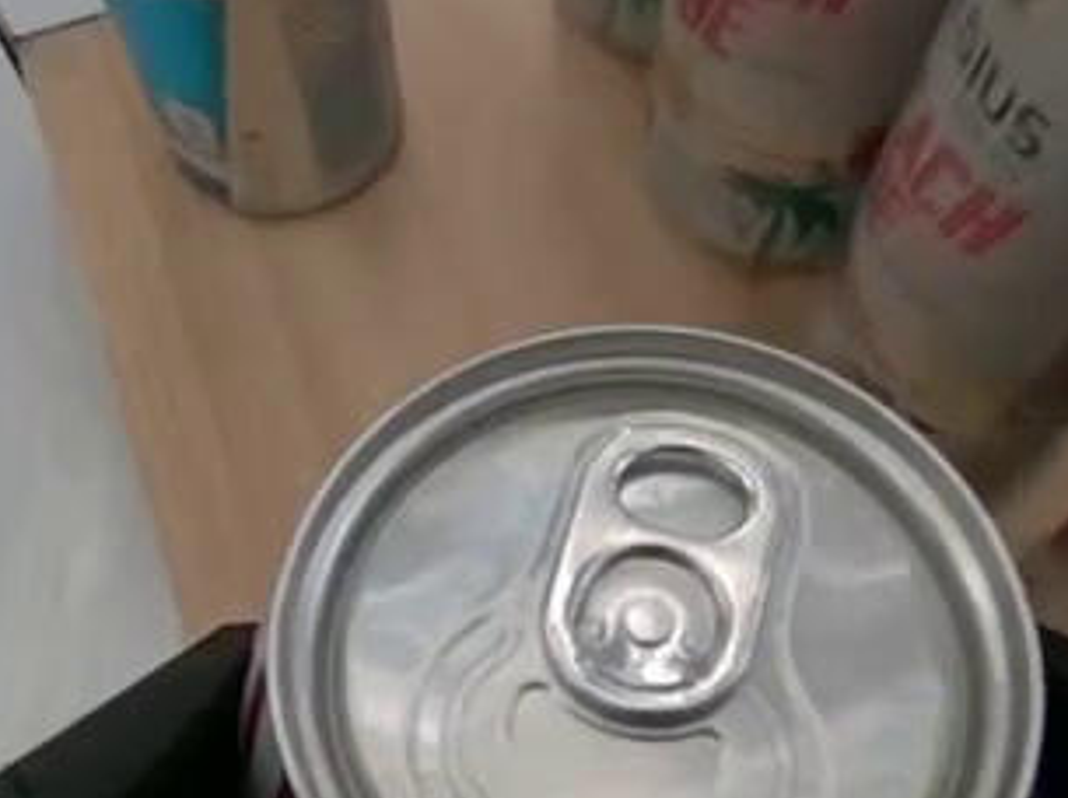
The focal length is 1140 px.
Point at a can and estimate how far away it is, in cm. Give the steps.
Pixel: (646, 736)
Endpoints: (257, 723), (1038, 737)
Span in pixels = √((1038 − 257)² + (737 − 723)²) = 781 px
Physical span ≈ 5.4 cm
Distance = focal length × physical span ÷ span in pixels = 1140 × 5.4 ÷ 781 = 7.9 cm
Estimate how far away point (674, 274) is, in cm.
24.0
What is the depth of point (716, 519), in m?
0.09
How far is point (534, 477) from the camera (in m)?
0.09
